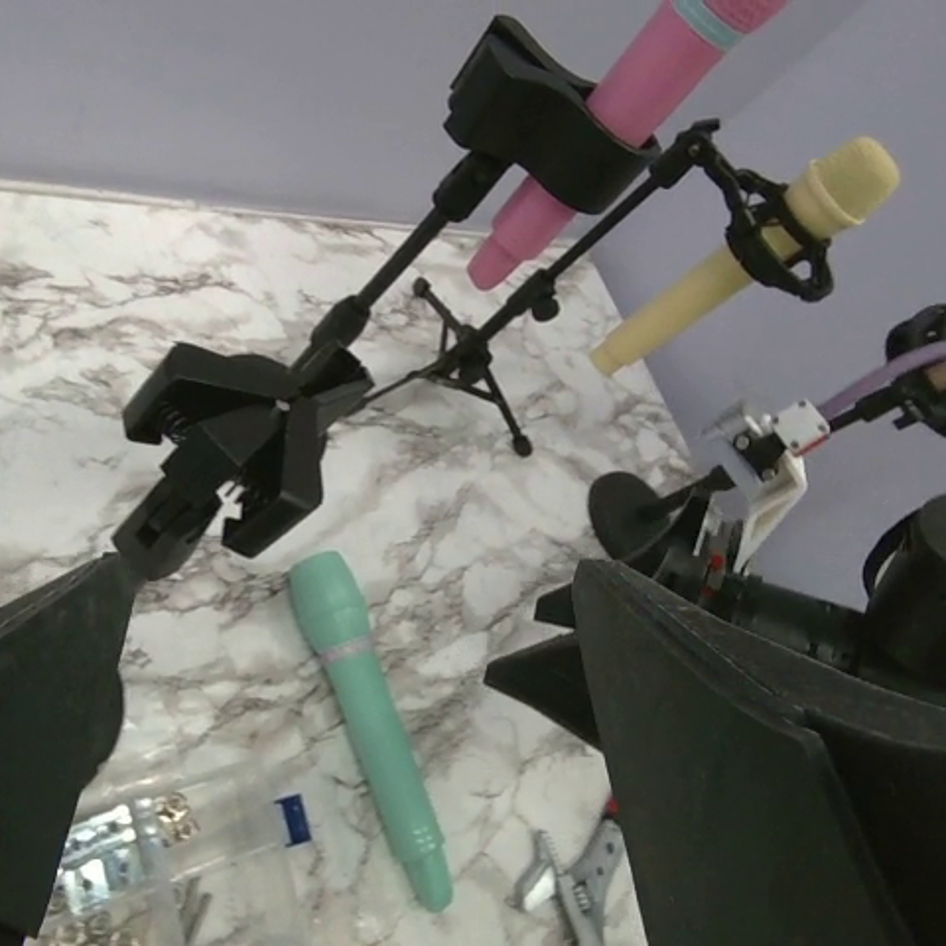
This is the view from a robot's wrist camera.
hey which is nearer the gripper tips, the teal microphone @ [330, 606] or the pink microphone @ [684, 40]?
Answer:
The pink microphone
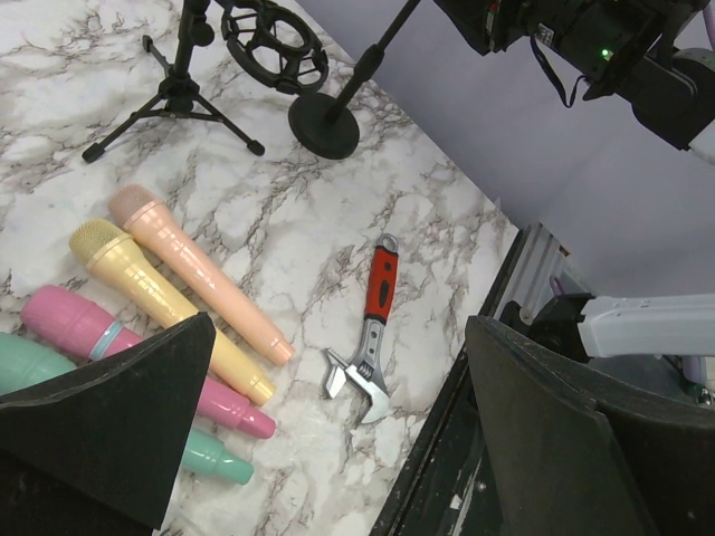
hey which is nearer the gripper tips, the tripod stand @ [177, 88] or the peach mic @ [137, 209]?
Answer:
The peach mic
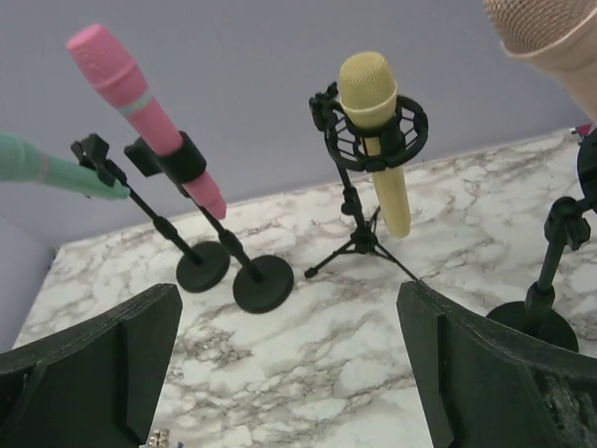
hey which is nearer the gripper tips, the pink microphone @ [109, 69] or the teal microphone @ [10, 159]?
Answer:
The pink microphone
